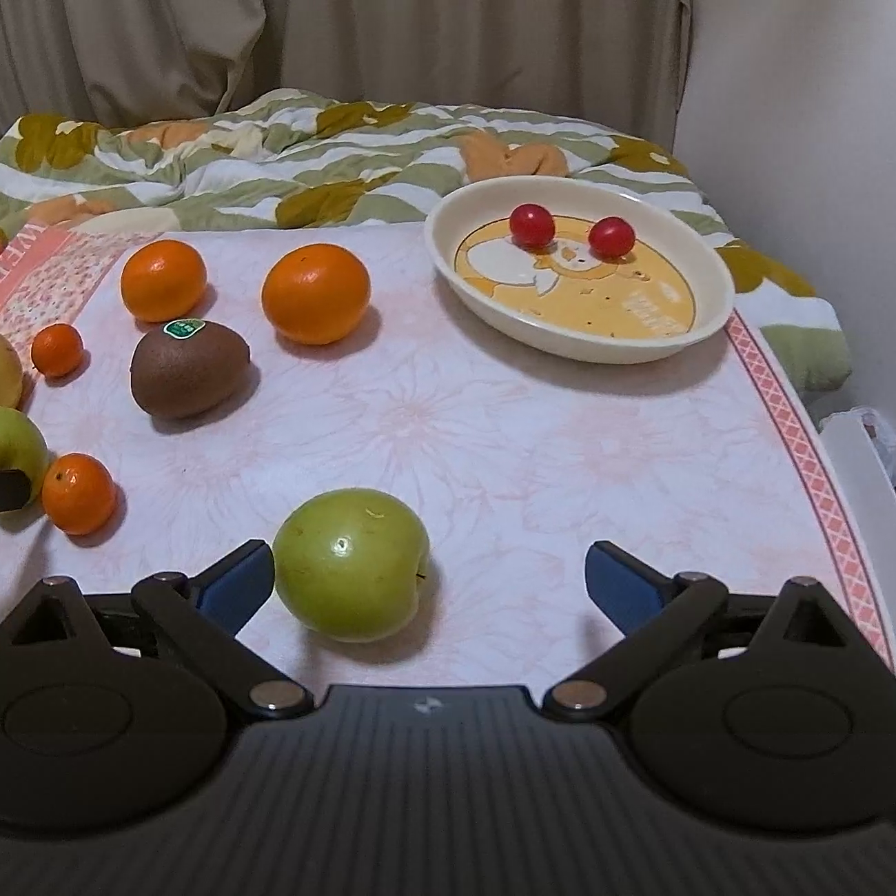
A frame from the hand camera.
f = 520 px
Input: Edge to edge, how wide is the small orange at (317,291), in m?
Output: Approx. 0.057 meters
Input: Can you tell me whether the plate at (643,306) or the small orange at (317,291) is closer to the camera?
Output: The small orange
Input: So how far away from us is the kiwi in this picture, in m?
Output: Approx. 0.226 meters
